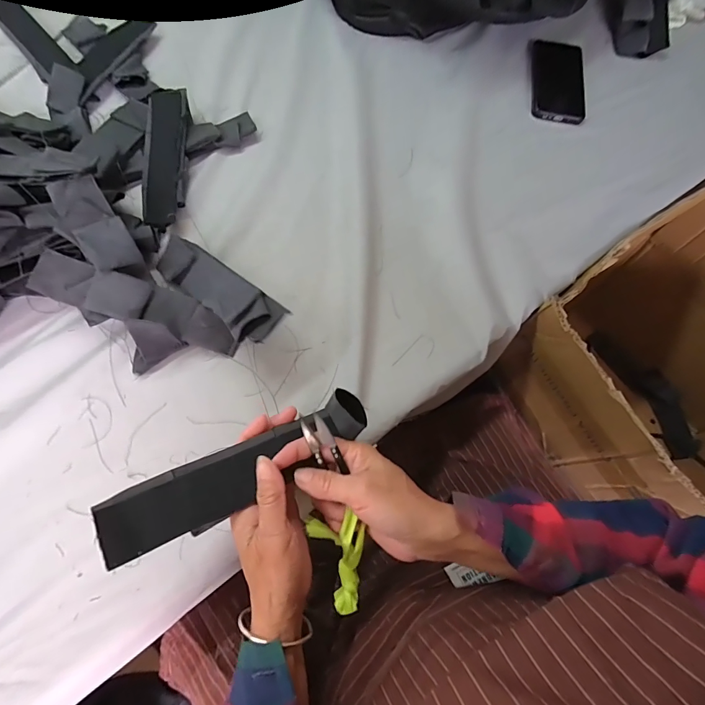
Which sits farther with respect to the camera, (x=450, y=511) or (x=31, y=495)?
(x=31, y=495)

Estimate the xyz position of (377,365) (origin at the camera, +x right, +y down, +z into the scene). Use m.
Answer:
(0.027, 0.014, 0.407)

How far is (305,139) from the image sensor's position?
1.678 ft

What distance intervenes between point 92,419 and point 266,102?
474mm

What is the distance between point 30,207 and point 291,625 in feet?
1.477

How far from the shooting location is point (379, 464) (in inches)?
11.75

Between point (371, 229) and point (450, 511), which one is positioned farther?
point (371, 229)

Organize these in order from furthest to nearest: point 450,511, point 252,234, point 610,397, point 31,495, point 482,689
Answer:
point 252,234 > point 610,397 > point 31,495 > point 450,511 > point 482,689

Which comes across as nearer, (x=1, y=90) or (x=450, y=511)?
(x=450, y=511)

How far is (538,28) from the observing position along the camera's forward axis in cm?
61.7

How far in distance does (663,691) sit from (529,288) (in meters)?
0.365

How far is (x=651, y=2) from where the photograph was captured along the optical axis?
59.8 cm

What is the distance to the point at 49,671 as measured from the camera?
0.308m

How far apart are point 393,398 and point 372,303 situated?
0.360ft

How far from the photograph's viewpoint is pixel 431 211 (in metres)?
0.469

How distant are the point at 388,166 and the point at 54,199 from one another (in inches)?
14.82

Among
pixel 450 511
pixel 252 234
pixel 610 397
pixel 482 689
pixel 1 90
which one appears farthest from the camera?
pixel 1 90

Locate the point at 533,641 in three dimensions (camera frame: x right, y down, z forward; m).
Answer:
(0.104, 0.166, 0.216)

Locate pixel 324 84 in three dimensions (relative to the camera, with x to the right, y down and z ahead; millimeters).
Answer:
(-40, -388, 544)

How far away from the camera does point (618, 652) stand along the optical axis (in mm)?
195

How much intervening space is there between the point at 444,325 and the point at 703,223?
1.830ft

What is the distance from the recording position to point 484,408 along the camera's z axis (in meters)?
0.536

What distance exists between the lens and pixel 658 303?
79.5 centimetres
